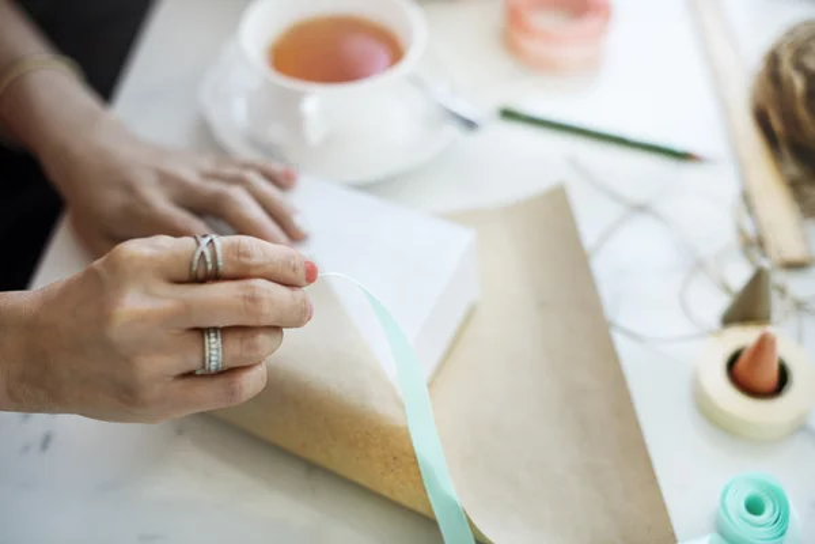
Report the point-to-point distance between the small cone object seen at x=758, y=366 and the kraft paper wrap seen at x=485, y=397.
13.4 centimetres
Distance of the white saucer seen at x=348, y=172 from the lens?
70.6 centimetres
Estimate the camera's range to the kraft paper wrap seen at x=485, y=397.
60.6 centimetres
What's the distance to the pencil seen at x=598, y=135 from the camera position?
74.1 centimetres
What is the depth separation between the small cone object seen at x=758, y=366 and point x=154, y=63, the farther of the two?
22.0 centimetres
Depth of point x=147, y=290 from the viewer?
52.3 centimetres
